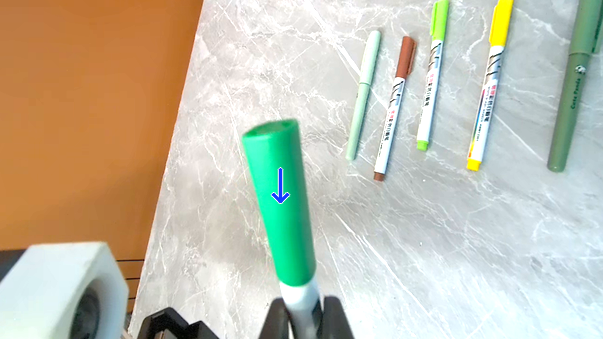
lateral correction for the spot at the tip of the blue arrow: left: 0.7 centimetres
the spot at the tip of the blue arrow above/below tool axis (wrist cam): up: 4.3 centimetres
